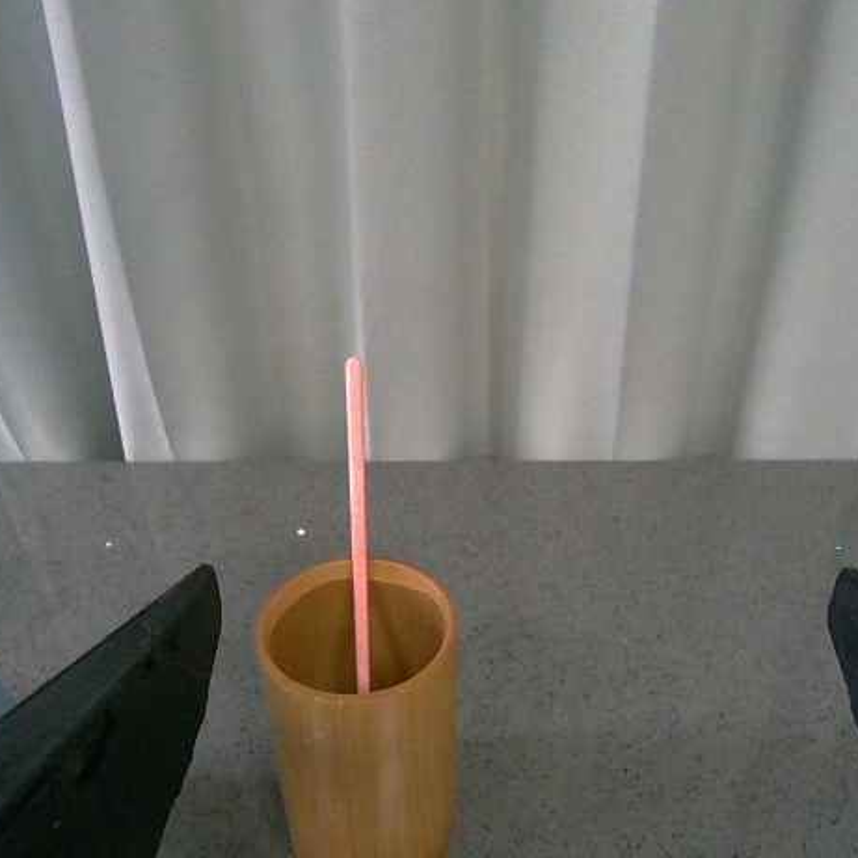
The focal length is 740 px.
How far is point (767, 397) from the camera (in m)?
0.62
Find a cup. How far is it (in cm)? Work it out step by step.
Pixel: (367, 760)
Endpoints: (268, 707), (455, 707)
Size in pixels = 455 - 268 = 187 px
Real size ≈ 7.3 cm
Depth = focal length × real size / size in pixels = 740 × 7.3 / 187 = 28.9 cm
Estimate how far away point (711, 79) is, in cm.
49.3
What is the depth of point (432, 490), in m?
0.60
